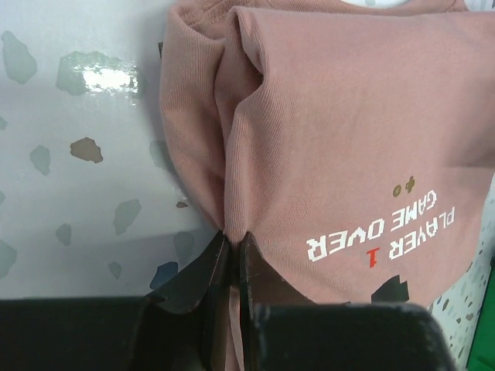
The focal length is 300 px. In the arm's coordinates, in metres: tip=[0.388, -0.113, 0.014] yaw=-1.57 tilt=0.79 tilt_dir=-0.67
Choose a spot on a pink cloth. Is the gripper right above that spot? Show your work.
Pink cloth: at (332, 135)
Spot straight below the gripper: (229, 233)
Error right in the image ≈ 0.036 m
Error up in the image ≈ 0.050 m
Image right, in the arm's axes = (cos(yaw), sin(yaw)) = (cos(-1.57), sin(-1.57)) = (0.001, -1.000)
Image up, in the arm's axes = (-sin(yaw), cos(yaw)) = (1.000, 0.001)
Move = error right × image right + error up × image up = 0.036 × (0.001, -1.000) + 0.050 × (1.000, 0.001) = (0.050, -0.036) m
Target = tip + move = (0.388, -0.113) + (0.050, -0.036) = (0.438, -0.149) m
Distance to move = √(0.050² + (-0.036)²) = 0.062 m
Lined up (within 0.02 m)? 0.062 ≥ 0.02, so no
